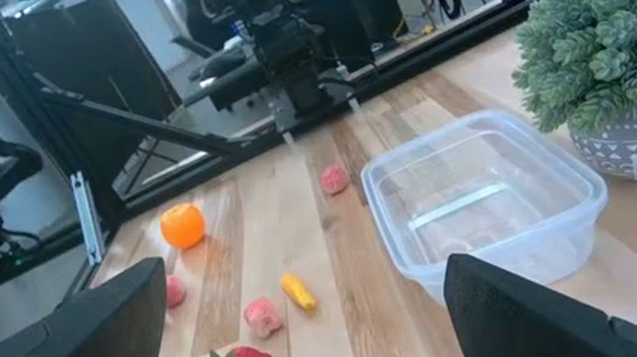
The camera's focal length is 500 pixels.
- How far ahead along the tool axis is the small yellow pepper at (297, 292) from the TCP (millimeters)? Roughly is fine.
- 243 millimeters.
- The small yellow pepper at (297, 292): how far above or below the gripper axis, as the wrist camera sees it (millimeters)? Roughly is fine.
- Down: 158 millimeters.
